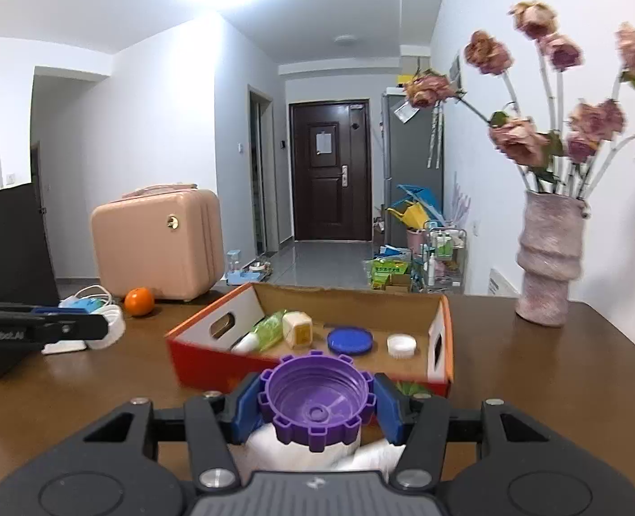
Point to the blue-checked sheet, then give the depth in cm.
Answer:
Blue-checked sheet not visible.
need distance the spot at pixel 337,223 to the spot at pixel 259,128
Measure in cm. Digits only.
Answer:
183
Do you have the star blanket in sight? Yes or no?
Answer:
No.
